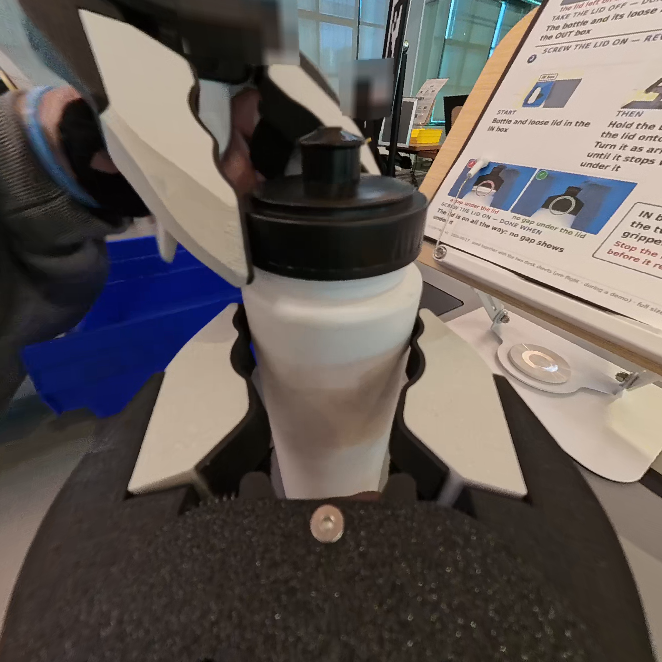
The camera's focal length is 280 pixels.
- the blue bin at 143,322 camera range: 9 inches
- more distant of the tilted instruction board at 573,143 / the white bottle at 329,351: the tilted instruction board
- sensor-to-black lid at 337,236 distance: 3 inches
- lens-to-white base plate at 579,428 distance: 10 inches
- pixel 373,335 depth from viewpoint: 4 inches
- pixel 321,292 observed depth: 3 inches
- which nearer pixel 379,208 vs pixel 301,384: pixel 379,208
